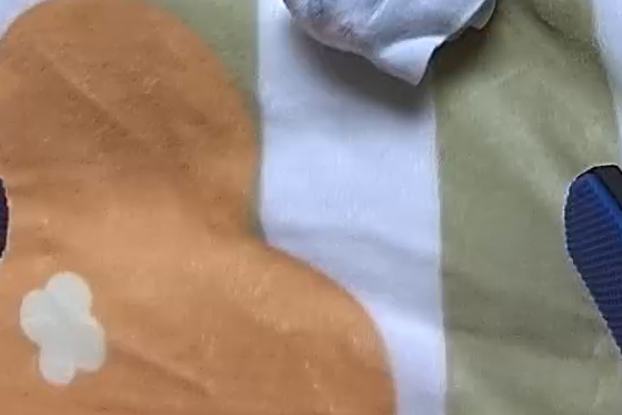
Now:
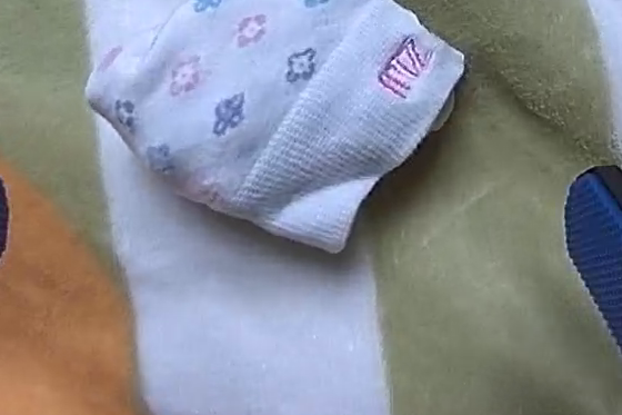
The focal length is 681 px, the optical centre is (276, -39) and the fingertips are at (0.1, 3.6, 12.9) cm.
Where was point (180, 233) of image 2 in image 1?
[306, 81]
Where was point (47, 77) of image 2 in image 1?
out of view
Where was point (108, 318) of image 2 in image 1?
[241, 149]
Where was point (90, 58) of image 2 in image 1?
out of view
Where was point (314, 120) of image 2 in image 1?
out of view
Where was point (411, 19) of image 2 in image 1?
out of view
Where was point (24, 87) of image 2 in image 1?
out of view
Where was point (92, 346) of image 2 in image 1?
[224, 172]
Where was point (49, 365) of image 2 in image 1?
[183, 192]
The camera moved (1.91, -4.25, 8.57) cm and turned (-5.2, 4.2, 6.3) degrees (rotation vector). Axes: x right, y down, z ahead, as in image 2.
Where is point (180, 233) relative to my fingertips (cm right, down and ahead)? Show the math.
In image 1: (306, 81)
Lens distortion: noticeable, but triangulation still works here
With the camera's turn undone = (306, 81) rotated by (5.2, -4.2, -6.3) degrees = (266, 17)
Shift in y = 17 − 233 = -216 px
Pixels from centre = 17 − (-39) = 56 px
Depth = (focal length × move down − pixels from centre × move ahead) ÷ shift = (681 × (-4.25) − 56 × 8.57) ÷ (-216) = (-2894.25 − 479.92) ÷ (-216) = -3374.17 ÷ (-216) = 15.6 cm
Right of the camera ≈ -2.3 cm
Down from the camera ≈ 6.6 cm
From the fingertips = (right, down, depth) − fingertips = (-2.3, 6.6, 15.6) − (0.1, 3.6, 12.9) = (-2.4, 3.0, 2.7) cm
If I closed now, would that point be between the fingertips? no
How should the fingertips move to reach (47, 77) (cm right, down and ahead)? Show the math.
In image 1: out of view, so can't triangulate
Depth ≈ 15.5 cm
Right of the camera ≈ -5.5 cm
Down from the camera ≈ 2.8 cm
From the fingertips = (right, down, depth) − fingertips = (-5.5, 2.8, 15.5) − (0.1, 3.6, 12.9) = (-5.6, -0.8, 2.6) cm
If I closed now, would that point be between the fingertips? no
